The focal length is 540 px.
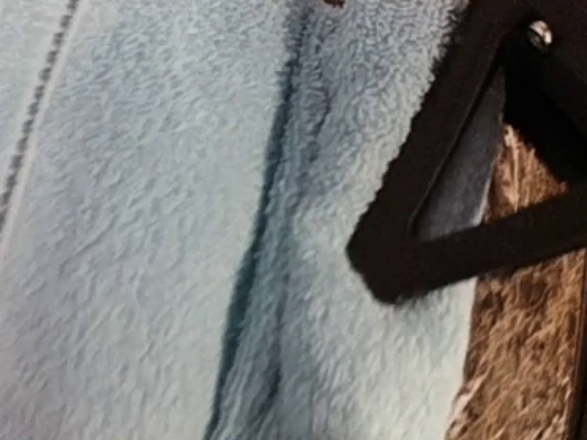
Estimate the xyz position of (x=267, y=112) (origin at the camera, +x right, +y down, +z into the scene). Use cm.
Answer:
(-0.6, -2.5, 12.5)

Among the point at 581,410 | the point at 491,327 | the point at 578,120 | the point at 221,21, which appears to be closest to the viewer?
the point at 578,120

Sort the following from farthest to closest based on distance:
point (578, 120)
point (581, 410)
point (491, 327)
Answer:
point (581, 410)
point (491, 327)
point (578, 120)

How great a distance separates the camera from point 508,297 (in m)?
0.187

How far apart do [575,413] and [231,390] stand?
178 mm

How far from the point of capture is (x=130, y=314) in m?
0.103

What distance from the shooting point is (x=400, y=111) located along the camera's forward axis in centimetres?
11.2

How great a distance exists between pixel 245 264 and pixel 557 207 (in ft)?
0.218

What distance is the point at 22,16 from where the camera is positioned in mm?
95

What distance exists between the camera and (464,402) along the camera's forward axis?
17.0 cm

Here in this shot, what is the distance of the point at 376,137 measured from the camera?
113mm

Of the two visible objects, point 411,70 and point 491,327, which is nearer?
point 411,70

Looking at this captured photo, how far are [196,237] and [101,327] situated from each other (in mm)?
27

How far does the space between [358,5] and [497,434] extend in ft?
0.507

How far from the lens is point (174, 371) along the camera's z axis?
0.106 meters

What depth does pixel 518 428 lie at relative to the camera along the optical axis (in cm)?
18.7

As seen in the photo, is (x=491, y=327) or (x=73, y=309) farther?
(x=491, y=327)

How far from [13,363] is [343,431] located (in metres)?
0.065

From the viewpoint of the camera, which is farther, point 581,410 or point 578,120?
point 581,410

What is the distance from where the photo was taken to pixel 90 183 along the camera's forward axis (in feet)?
0.333

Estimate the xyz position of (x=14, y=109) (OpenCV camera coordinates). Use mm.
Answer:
(-54, -21, 94)

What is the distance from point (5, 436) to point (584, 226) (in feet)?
0.384

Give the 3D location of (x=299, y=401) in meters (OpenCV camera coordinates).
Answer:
(0.001, 0.036, 0.103)
